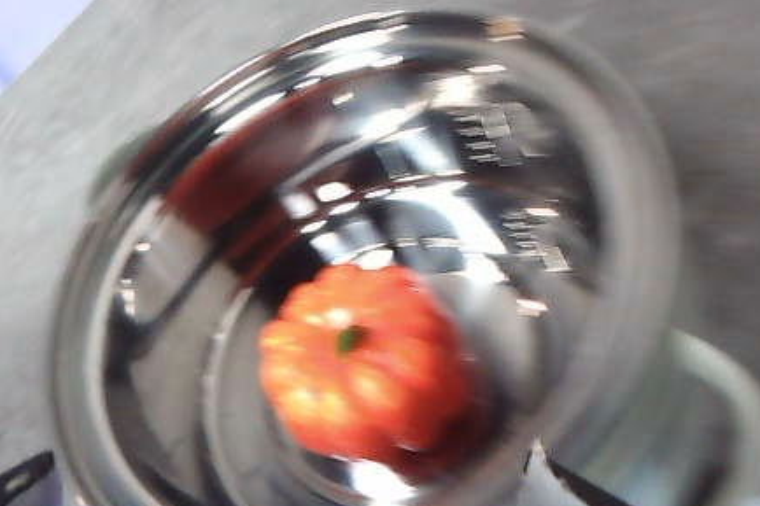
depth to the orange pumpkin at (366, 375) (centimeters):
28.7
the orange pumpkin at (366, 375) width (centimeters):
7.5
